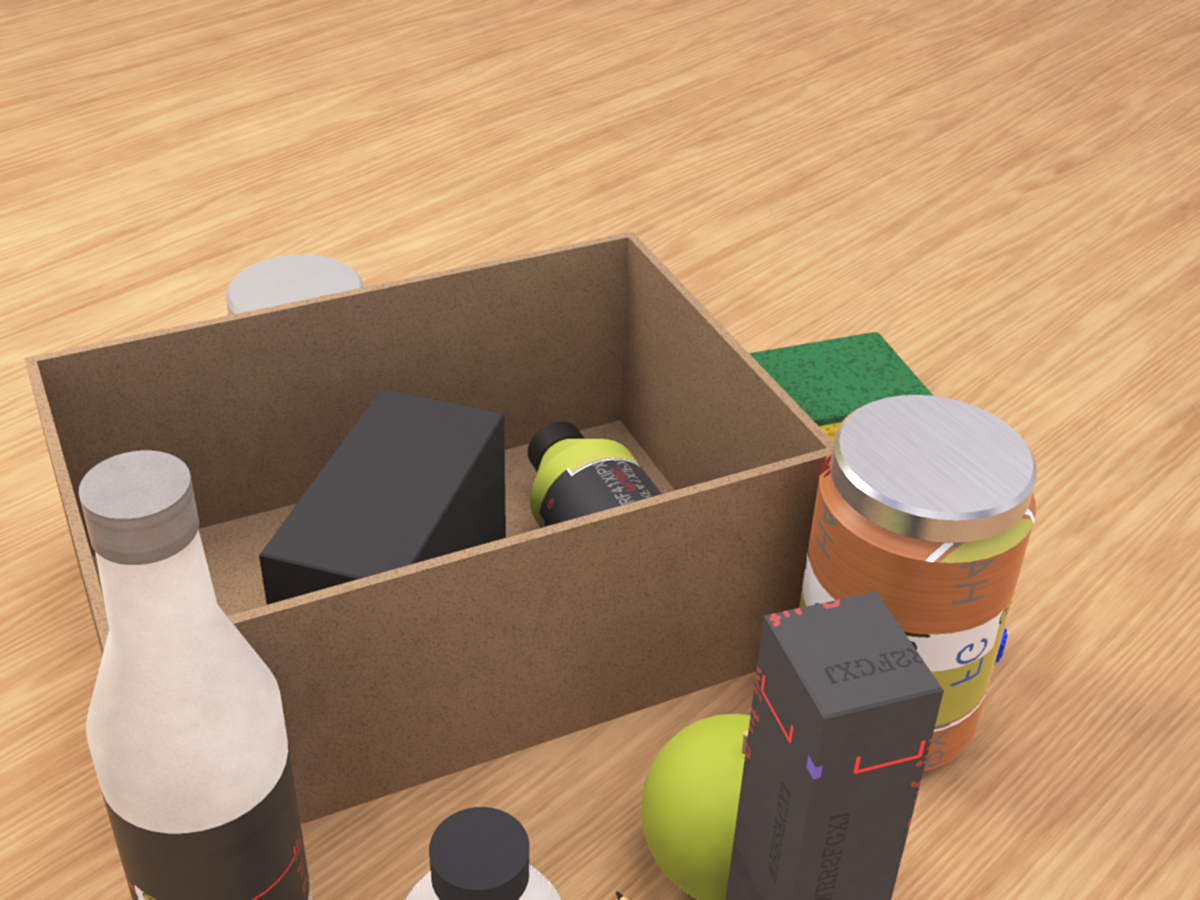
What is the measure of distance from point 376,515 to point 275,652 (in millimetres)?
96

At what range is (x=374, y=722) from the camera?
579 mm

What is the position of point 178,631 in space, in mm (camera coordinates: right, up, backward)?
(-122, -53, -422)

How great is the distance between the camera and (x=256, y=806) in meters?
0.462

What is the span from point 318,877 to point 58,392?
24.9cm

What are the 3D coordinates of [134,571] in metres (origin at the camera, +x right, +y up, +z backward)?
(-0.130, -0.034, -0.405)

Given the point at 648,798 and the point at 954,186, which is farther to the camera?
the point at 954,186

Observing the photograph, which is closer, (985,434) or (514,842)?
(514,842)

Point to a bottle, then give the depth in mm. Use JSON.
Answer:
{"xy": [183, 705], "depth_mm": 431}

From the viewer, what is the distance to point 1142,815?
2.007 ft

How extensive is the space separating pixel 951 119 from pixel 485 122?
36.6 centimetres

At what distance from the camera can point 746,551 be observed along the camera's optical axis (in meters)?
0.618

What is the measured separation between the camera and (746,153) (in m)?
1.089

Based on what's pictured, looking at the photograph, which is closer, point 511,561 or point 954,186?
point 511,561

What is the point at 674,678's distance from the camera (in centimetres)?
64.7

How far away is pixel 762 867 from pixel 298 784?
202 mm

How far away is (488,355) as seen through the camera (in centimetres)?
74.9

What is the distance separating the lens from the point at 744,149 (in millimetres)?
1094
